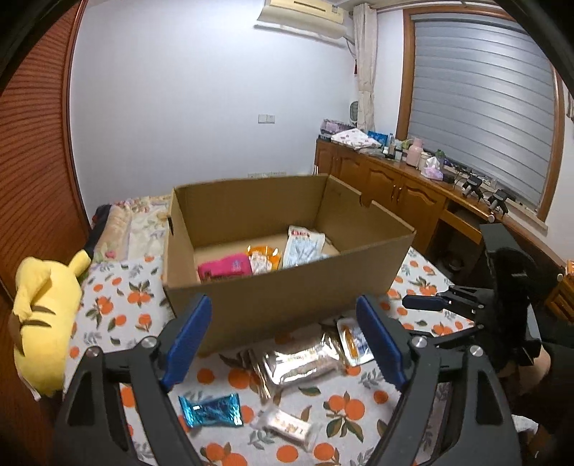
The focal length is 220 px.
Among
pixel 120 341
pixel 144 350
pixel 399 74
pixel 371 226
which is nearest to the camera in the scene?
pixel 144 350

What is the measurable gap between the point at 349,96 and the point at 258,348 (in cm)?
266.6

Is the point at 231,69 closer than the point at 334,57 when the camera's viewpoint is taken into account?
Yes

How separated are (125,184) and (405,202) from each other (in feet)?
7.837

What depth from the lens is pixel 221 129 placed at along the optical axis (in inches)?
70.99

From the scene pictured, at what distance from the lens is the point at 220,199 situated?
37.7 cm

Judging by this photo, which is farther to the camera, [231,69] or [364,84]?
[364,84]

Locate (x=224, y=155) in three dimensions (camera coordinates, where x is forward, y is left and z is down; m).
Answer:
(1.954, 0.581, -0.795)

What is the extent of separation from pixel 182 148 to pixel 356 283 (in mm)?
1993

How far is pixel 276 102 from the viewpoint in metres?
1.858

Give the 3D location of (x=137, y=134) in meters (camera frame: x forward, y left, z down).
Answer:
(1.457, 1.299, -0.913)

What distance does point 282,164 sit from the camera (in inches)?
89.15

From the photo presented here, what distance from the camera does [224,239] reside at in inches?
16.52

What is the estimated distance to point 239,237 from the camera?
1.414 ft

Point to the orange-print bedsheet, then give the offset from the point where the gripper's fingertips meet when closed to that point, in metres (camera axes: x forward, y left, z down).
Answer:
(118,305), offset (0.130, 0.259, 0.070)

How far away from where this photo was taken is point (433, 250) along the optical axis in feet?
4.399

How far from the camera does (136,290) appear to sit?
11.51 inches

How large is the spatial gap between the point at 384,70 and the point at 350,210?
2.157m
